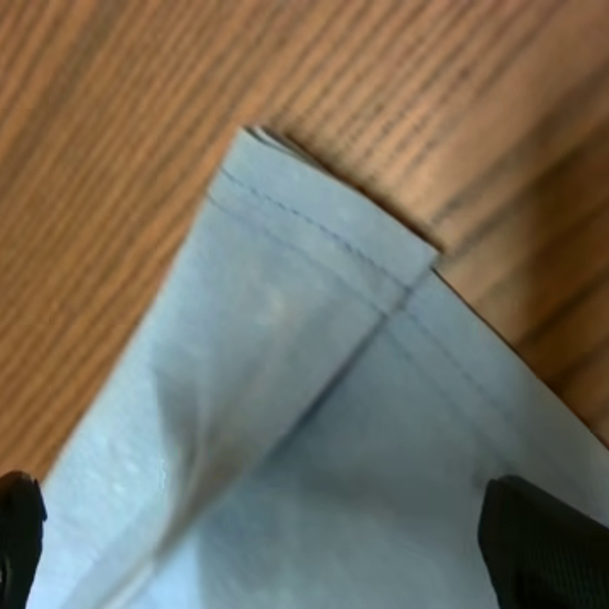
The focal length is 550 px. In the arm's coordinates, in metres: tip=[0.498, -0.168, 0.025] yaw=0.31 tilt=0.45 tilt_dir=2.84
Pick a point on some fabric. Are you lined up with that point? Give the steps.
Fabric: pixel (312, 415)
Spot straight below the gripper: (307, 441)
Error right in the image ≈ 0.001 m
Error up in the image ≈ 0.006 m
Image right, in the arm's axes = (cos(yaw), sin(yaw)) = (cos(0.31), sin(0.31)) = (0.952, 0.305)
Image up, in the arm's axes = (-sin(yaw), cos(yaw)) = (-0.305, 0.952)
Move = error right · image right + error up · image up = 0.001 · (0.952, 0.305) + 0.006 · (-0.305, 0.952) = (-0.001, 0.006) m
Goal = tip + move = (0.498, -0.168) + (-0.001, 0.006) = (0.497, -0.162) m
Length of the move = √((-0.001)² + 0.006²) = 0.006 m
Lined up (within 0.02 m)? 0.006 < 0.02, so yes
